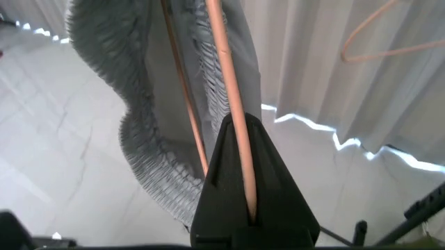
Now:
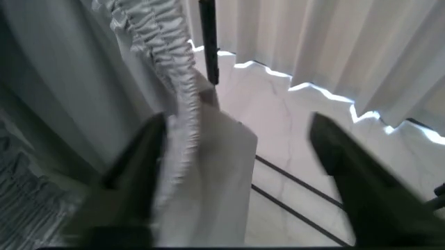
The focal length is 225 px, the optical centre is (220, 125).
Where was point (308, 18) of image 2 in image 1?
[286, 58]
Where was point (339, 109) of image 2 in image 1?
[323, 138]
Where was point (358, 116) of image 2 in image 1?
[341, 143]
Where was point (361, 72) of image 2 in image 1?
[338, 103]
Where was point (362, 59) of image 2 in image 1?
[338, 92]
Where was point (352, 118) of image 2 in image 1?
[335, 146]
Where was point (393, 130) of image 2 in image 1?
[373, 155]
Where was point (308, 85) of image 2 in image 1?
[292, 116]
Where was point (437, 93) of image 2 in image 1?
[407, 121]
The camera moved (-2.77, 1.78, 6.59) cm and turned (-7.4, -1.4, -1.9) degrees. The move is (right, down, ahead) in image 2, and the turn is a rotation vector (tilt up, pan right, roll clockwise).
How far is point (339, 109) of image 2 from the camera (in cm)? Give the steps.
In image 1: (323, 138)
Lens distortion: small
Without the rotation = (323, 138) rotated by (7.4, 1.4, 1.9) degrees = (330, 112)
Disparity in x = 330 - 339 = -9 px, too small to triangulate
Depth by eye ≈ 132.0 cm
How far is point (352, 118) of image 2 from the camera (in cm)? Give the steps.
In image 1: (335, 146)
Lens distortion: small
Without the rotation = (335, 146) rotated by (7.4, 1.4, 1.9) degrees = (341, 121)
Disparity in x = 341 - 352 = -11 px
Pixels from centre = 341 - 220 = 121 px
Depth = (focal length * move right - pixels from centre * move ahead) / disparity = (225 * (-2.77) - 121 * 6.59) / (-11) = (-623.25 - 797.39) / (-11) = -1420.64 / (-11) = 129.1 cm
